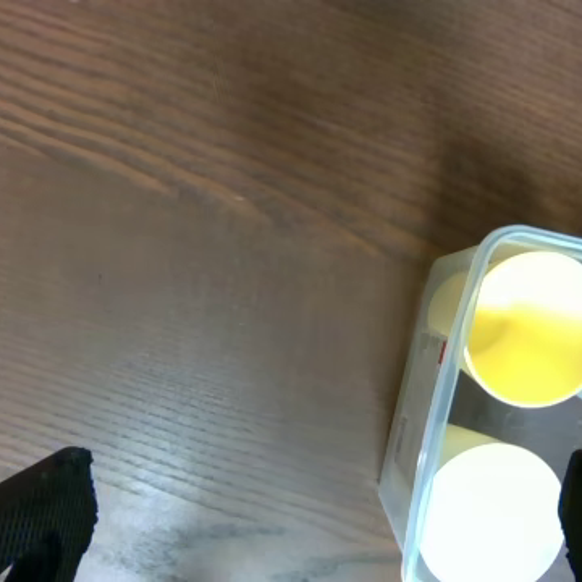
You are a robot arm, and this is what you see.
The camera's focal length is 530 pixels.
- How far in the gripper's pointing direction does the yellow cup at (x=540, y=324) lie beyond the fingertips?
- ~19.3 centimeters
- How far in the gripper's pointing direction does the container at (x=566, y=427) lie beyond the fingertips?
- ~20.6 centimeters
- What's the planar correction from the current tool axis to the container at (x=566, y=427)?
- 16.6 centimeters right, 16.5 centimeters down
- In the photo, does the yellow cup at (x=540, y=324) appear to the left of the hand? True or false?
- false
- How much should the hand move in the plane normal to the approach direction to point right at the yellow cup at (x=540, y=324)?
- 12.7 centimeters right, 7.7 centimeters down
